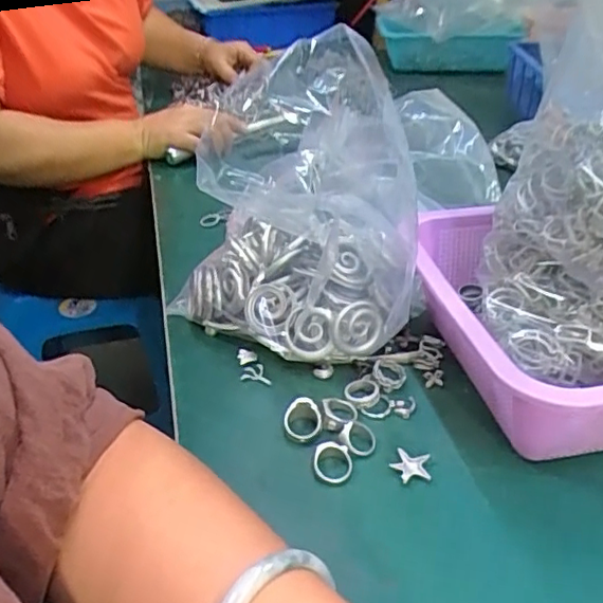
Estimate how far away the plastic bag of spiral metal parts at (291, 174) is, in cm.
42.7
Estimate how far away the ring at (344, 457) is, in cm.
36.9
